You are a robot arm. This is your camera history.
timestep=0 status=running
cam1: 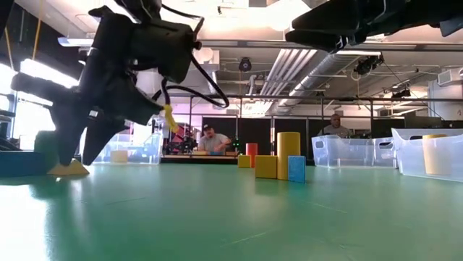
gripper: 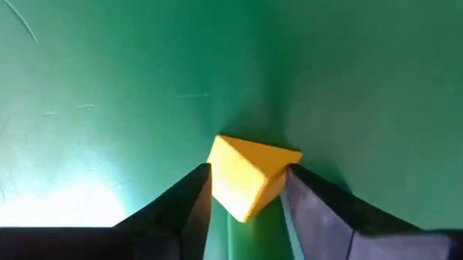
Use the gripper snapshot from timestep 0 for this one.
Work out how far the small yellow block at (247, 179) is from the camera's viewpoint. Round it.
The picture puts the small yellow block at (247, 179) at a depth of 10 centimetres.

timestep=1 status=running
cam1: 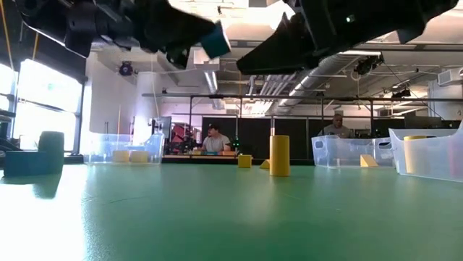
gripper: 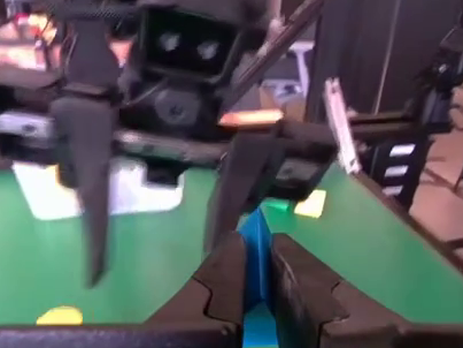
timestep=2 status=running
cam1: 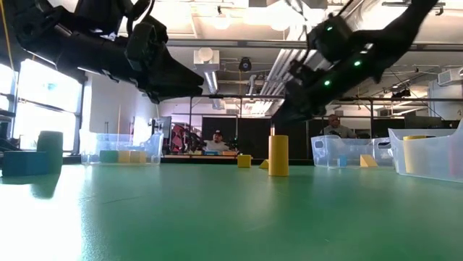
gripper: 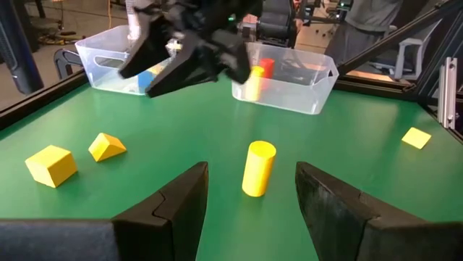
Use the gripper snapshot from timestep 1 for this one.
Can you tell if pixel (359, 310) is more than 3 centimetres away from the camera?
Yes.

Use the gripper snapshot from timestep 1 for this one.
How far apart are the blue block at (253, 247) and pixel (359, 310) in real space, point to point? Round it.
Straight-line distance, the blue block at (253, 247) to pixel (359, 310): 4 centimetres.

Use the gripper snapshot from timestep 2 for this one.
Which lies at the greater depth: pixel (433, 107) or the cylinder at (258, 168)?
Between pixel (433, 107) and the cylinder at (258, 168), the object deeper in the scene is pixel (433, 107).

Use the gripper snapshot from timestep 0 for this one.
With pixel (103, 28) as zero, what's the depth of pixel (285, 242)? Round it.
Relative to the camera, pixel (285, 242) is deeper than pixel (103, 28) by 2 centimetres.

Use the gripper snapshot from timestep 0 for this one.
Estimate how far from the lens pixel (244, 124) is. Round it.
The estimated depth of pixel (244, 124) from the camera is 11 centimetres.

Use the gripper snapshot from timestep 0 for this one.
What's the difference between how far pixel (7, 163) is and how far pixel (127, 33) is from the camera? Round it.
The depth offset of pixel (7, 163) relative to pixel (127, 33) is 3 centimetres.

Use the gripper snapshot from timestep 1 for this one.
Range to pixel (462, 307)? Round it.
The depth at pixel (462, 307) is 33 centimetres.

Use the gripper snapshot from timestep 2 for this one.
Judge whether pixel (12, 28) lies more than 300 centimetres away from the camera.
No.

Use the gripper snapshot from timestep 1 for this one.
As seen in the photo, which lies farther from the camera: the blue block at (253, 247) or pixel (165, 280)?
Of the blue block at (253, 247) and pixel (165, 280), the more remote from the camera is pixel (165, 280).

